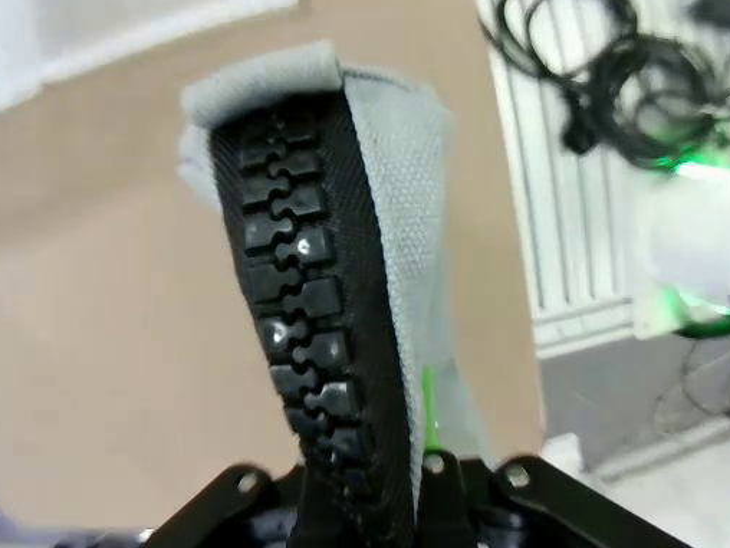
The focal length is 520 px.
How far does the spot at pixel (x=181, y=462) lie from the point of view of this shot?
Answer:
Approximately 43.6 centimetres.
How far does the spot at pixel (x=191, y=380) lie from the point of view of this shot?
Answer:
Approximately 41.3 centimetres.
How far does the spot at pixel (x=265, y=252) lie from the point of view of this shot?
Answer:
Approximately 7.5 centimetres.
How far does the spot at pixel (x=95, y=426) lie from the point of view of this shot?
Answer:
Approximately 42.6 centimetres.
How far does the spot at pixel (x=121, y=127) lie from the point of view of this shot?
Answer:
Approximately 35.4 centimetres.
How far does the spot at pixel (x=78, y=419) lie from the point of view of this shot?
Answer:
Approximately 42.4 centimetres.
